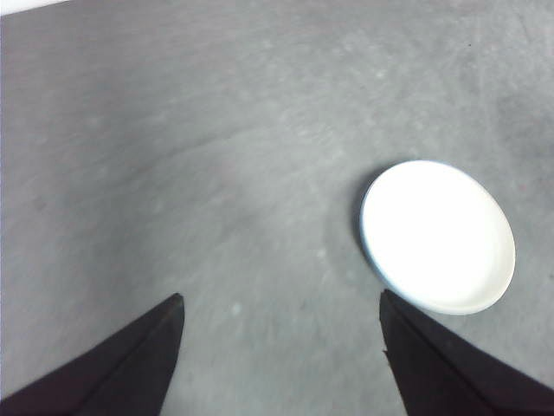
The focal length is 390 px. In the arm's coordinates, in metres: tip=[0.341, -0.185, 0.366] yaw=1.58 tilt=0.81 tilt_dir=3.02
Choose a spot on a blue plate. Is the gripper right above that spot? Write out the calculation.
Blue plate: at (365, 232)
Where the gripper would land: (243, 369)
Gap right in the picture ≈ 0.144 m
Gap up in the picture ≈ 0.157 m
Picture right, in the arm's axes = (cos(yaw), sin(yaw)) = (cos(1.58), sin(1.58)) = (-0.009, 1.000)
Picture up, in the arm's axes = (-sin(yaw), cos(yaw)) = (-1.000, -0.009)
Move = gap right × picture right + gap up × picture up = 0.144 × (-0.009, 1.000) + 0.157 × (-1.000, -0.009) = (-0.158, 0.143) m
New position = tip + move = (0.341, -0.185) + (-0.158, 0.143) = (0.183, -0.042) m
Distance to move = √((-0.158)² + 0.143²) = 0.213 m
Lined up (within 0.02 m)? 0.213 ≥ 0.02, so no
